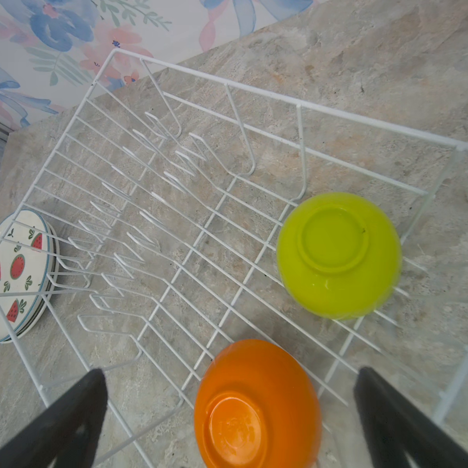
With respect to the dish rack near (166, 197), the orange bowl near (257, 412) is positioned to the right in the frame.
Carrying the orange bowl near (257, 412) to the lime-green bowl near (338, 242) means a horizontal move to the right in the frame.
Sliding the lime-green bowl near (338, 242) over to the orange bowl near (257, 412) would move it in the image in this vertical direction: down.
Camera depth of the orange bowl near (257, 412) relative to the dish rack near (166, 197): closer.
the on-screen vertical direction for getting the orange bowl near (257, 412) to the dish rack near (166, 197) is up
